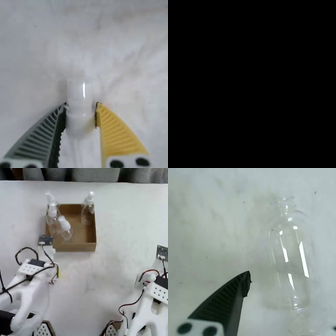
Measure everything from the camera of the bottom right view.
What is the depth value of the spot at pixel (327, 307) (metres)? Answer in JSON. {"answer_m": 0.155}
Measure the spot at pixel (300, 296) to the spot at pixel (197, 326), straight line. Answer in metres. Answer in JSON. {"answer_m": 0.109}
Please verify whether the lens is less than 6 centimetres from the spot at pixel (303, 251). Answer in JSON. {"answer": false}
